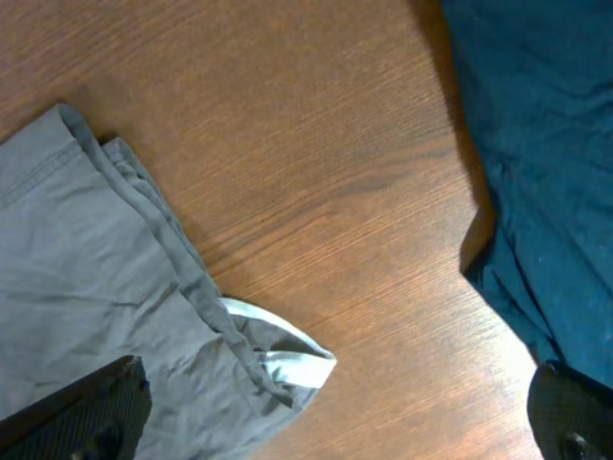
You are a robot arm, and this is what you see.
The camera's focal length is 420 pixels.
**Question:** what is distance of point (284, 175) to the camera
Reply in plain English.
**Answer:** Its depth is about 0.317 m.

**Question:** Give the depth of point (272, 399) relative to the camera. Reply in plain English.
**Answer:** Looks like 0.317 m.

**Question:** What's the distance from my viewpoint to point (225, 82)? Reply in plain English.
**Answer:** It's about 0.309 m away.

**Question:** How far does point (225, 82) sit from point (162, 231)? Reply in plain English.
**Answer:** 0.121 m

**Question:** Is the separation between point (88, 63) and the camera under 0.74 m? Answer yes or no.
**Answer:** Yes

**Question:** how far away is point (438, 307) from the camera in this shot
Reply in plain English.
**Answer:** Roughly 0.325 m.

